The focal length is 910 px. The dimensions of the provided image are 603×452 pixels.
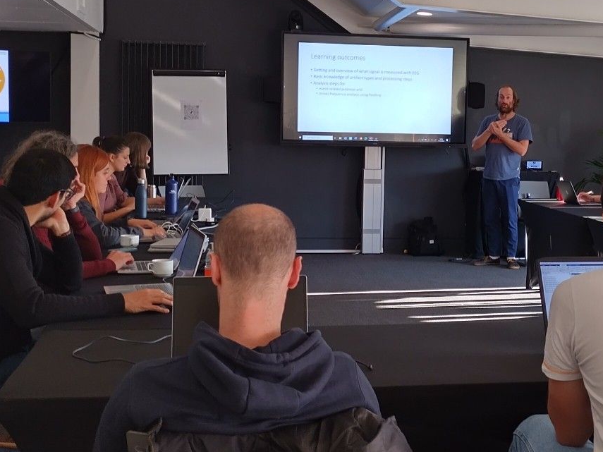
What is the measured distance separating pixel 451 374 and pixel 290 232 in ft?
2.32

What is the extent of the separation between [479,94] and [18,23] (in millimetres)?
4698

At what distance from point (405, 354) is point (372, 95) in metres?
7.16

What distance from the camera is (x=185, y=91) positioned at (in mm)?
9575

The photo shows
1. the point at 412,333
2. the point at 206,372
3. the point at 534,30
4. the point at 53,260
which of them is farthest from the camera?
the point at 534,30

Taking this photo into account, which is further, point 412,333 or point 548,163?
point 548,163

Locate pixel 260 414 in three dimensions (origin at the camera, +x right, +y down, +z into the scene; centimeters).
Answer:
(-7, 34, 173)

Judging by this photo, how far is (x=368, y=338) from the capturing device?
280 cm

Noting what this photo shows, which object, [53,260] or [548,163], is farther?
[548,163]

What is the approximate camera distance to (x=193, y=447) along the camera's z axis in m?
1.73

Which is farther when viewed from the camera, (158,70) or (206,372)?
(158,70)

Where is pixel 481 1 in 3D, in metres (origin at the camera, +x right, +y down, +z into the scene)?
(1.52, -1.91, 7.52)

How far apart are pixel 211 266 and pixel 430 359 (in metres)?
0.79

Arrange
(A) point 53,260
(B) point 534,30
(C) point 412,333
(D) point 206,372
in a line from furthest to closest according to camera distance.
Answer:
(B) point 534,30, (A) point 53,260, (C) point 412,333, (D) point 206,372

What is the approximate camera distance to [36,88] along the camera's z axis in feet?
31.0

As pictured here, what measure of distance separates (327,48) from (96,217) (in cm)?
507

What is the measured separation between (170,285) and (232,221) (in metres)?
1.53

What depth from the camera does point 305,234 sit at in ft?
33.2

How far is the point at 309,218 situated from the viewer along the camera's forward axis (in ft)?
33.3

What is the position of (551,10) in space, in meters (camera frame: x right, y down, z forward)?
(2.16, -1.87, 7.62)

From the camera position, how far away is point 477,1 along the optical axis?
7495 mm

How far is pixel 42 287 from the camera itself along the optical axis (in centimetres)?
350

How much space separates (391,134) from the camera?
9.64m
